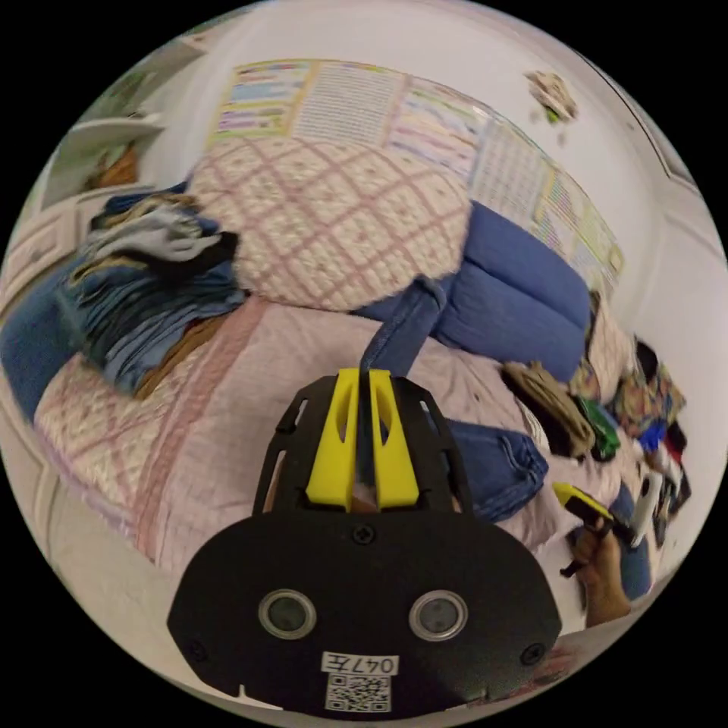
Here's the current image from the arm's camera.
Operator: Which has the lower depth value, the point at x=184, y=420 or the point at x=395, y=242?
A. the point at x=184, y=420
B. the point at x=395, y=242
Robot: A
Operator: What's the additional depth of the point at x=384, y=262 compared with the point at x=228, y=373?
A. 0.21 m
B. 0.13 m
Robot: A
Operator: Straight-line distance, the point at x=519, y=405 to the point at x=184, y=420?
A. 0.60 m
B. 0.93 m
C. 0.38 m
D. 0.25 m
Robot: B
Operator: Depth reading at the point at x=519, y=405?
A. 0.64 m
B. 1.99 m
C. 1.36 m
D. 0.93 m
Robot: A
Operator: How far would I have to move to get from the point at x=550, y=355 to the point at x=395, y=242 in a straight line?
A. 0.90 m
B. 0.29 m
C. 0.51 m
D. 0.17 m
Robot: A
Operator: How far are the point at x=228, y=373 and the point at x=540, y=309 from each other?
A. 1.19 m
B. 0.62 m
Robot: A
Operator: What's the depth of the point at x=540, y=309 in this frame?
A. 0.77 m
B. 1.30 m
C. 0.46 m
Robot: A
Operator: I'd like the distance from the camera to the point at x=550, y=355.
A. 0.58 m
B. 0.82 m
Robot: B
